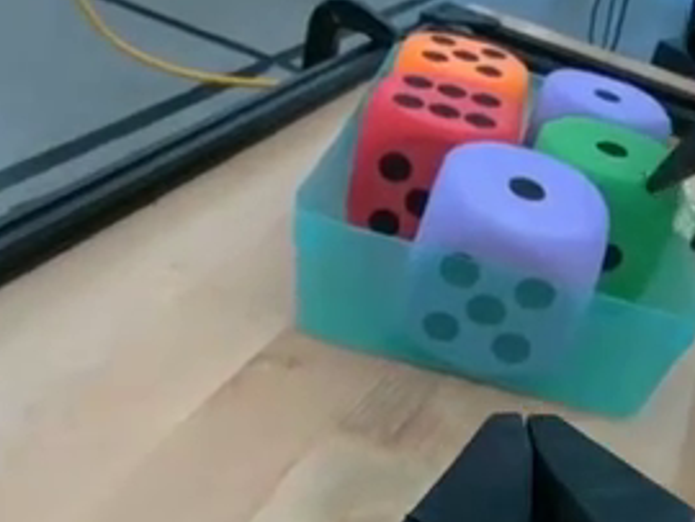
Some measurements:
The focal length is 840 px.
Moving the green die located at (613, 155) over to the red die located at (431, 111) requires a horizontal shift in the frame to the left.
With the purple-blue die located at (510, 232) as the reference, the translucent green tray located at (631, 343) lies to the right in the picture.
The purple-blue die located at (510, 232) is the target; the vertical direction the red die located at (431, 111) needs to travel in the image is down.
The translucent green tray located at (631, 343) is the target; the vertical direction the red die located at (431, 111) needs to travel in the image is down.
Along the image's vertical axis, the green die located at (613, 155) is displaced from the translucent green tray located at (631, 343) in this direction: up.
